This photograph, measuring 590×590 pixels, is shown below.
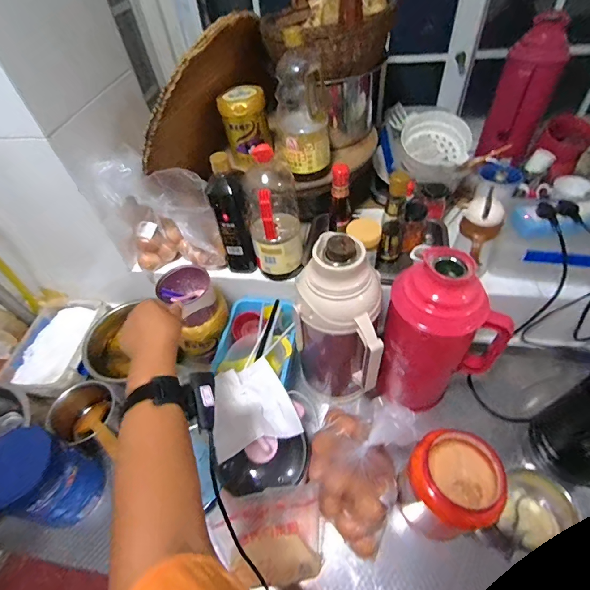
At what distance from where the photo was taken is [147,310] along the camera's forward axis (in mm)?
461

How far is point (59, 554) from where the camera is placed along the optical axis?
0.64m

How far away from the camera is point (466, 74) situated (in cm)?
89.0

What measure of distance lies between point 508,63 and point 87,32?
0.88m

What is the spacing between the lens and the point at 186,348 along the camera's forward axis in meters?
0.77

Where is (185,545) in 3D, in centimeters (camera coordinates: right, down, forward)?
(-9.2, 21.0, 29.2)

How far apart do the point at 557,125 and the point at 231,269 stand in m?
0.78

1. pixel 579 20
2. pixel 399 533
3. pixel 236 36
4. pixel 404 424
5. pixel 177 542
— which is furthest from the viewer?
pixel 579 20

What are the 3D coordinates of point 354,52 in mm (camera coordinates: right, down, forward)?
(112, -456, 653)

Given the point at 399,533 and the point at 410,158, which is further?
the point at 410,158

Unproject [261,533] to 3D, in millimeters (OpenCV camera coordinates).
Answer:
(-54, 385, 560)

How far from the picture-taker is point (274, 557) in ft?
1.81

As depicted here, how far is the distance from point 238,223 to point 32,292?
2.080 ft

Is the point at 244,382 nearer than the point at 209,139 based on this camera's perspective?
Yes

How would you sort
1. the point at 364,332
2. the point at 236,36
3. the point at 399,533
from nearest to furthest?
the point at 364,332
the point at 399,533
the point at 236,36

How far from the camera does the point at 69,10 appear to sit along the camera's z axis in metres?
0.63

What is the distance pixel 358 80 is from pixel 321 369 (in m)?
0.64

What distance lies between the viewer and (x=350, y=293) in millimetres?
543

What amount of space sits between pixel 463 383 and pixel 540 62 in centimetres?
68.8

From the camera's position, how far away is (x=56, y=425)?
28.87 inches

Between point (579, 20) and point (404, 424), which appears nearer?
point (404, 424)

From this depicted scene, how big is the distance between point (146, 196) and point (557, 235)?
793mm

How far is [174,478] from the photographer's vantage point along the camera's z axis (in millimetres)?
324
